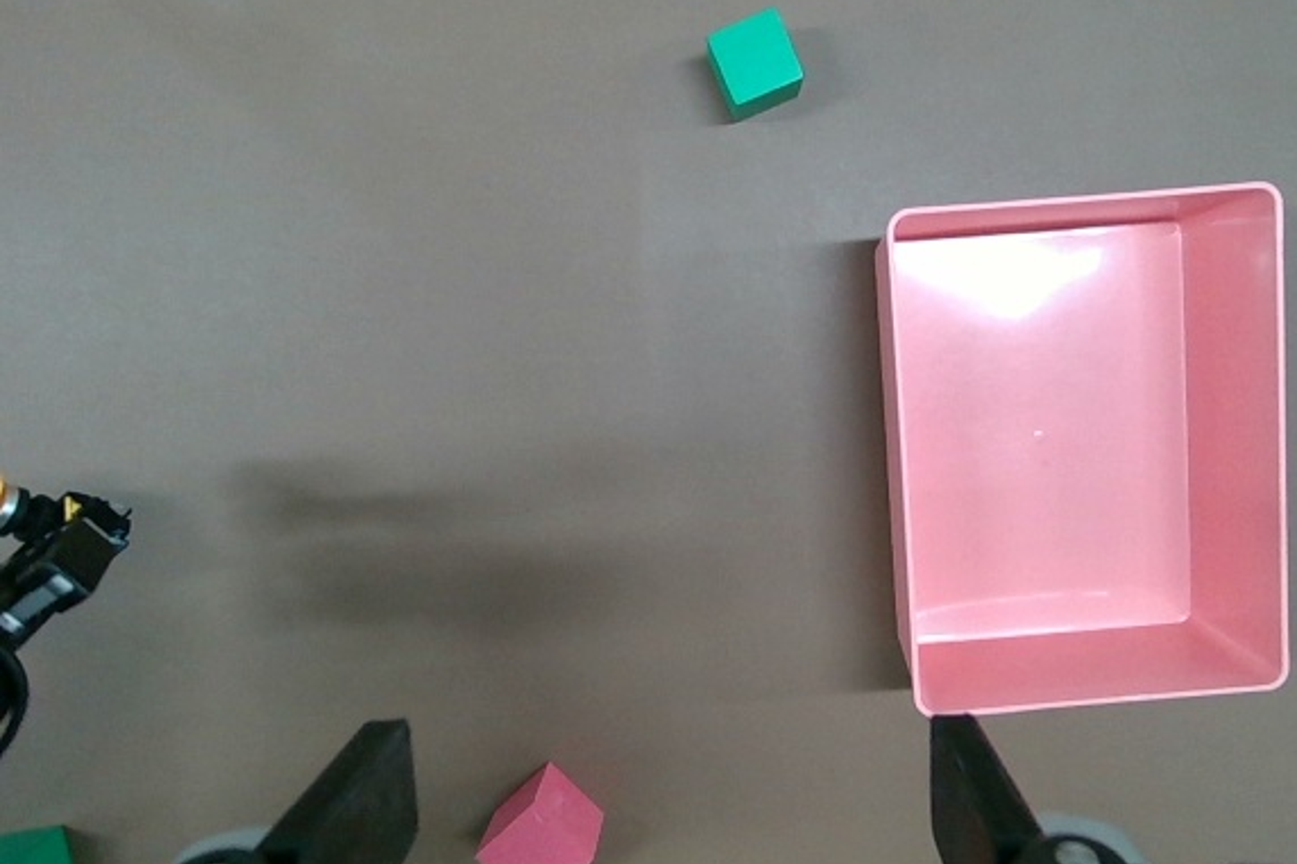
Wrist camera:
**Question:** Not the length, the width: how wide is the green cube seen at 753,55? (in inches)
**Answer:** Around 2.1 in across.

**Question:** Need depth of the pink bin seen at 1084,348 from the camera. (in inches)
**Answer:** That's 24.8 in.

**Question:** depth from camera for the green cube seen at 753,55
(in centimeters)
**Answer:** 57.3 cm or so.

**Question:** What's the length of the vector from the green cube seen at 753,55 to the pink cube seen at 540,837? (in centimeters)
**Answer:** Roughly 54.9 cm.

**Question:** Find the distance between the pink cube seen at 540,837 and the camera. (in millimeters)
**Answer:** It's roughly 604 mm from the lens.

